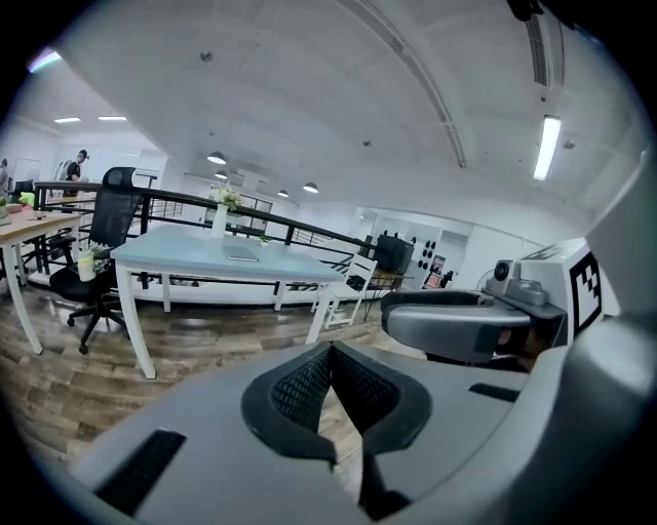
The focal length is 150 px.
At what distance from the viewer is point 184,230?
35.17 inches

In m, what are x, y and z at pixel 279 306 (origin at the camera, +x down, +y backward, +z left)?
(0.487, -1.694, 0.552)

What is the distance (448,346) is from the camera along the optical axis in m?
0.081

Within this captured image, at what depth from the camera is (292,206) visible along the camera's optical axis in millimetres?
6390

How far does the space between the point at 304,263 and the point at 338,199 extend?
15.645 ft

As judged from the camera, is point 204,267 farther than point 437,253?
No

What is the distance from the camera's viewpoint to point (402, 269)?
2.286 metres

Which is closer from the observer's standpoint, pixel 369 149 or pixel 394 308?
pixel 394 308

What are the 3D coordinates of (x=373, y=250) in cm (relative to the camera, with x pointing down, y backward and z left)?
(-22.3, -262.8, -78.0)

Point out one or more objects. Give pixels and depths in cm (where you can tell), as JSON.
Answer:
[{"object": "notebook", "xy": [243, 254], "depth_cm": 76.4}, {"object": "table", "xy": [174, 258]}]

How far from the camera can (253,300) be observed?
159.1 centimetres

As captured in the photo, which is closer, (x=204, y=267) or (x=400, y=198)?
(x=204, y=267)

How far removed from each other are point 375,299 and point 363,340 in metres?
1.371

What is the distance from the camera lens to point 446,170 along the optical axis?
289.9cm

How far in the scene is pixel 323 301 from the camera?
3.608ft

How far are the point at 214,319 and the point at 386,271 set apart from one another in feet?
7.061

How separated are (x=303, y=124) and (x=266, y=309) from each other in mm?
4316

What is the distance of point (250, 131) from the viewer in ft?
11.312
